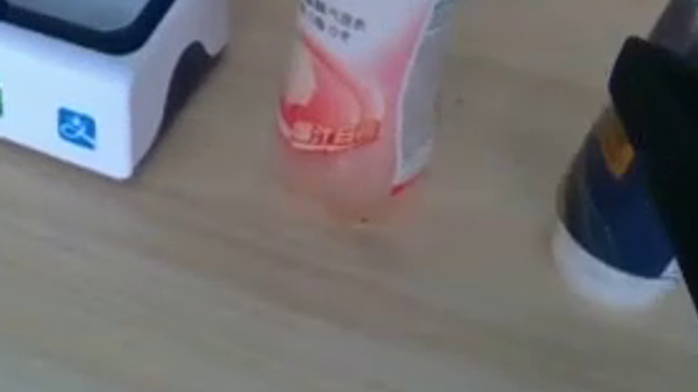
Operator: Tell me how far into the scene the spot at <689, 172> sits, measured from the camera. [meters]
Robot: 0.110 meters, roughly.
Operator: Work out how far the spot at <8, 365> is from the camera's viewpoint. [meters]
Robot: That's 0.296 meters.
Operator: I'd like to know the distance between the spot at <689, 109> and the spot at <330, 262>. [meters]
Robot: approx 0.243 meters
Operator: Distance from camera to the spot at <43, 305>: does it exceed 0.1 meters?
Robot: Yes.
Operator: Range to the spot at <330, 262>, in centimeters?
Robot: About 34.6 centimeters from the camera.
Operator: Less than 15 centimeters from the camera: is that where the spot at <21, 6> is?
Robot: No.
